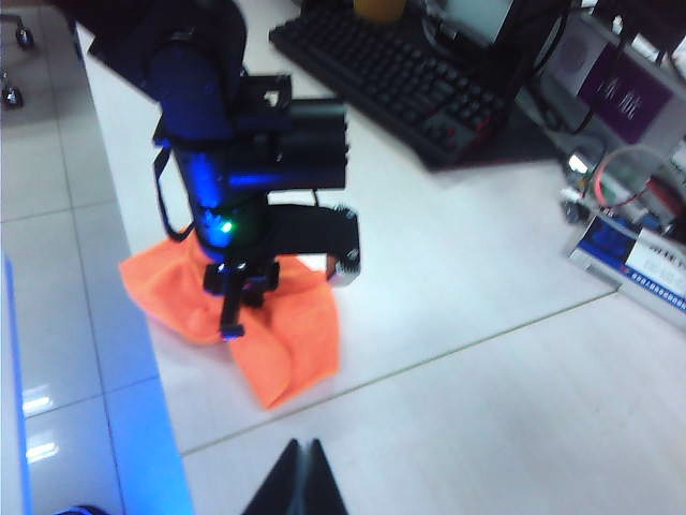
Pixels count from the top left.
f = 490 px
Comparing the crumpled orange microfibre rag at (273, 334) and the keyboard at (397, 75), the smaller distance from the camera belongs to the crumpled orange microfibre rag.
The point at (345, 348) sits 46.6 centimetres from the camera.
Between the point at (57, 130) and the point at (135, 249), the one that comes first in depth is the point at (135, 249).
